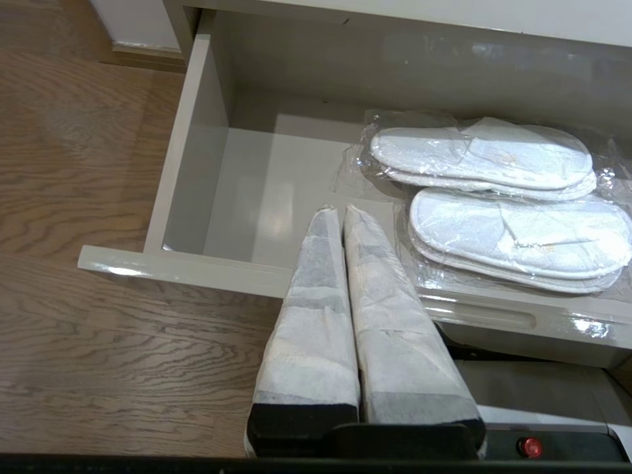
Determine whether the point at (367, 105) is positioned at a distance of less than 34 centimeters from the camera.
no
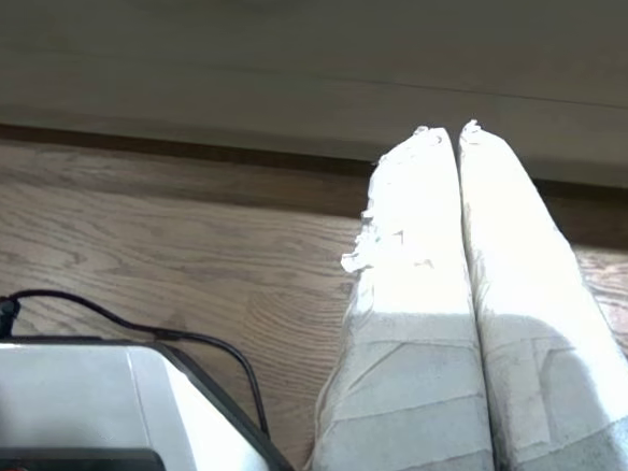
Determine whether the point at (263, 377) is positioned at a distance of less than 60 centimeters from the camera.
no
